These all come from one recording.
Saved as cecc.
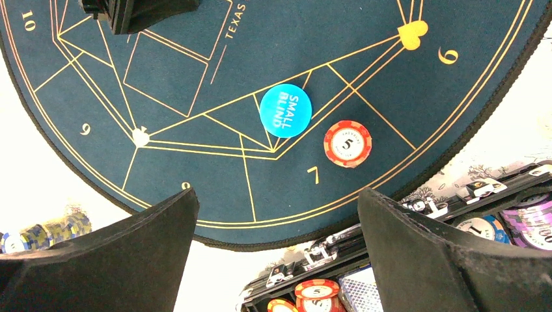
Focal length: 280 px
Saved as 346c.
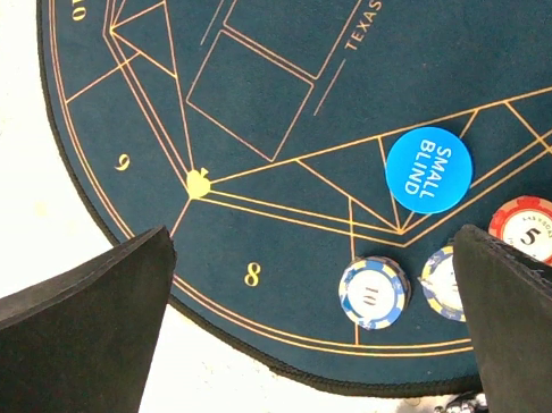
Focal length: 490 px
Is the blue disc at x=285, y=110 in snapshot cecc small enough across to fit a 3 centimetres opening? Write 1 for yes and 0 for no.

0

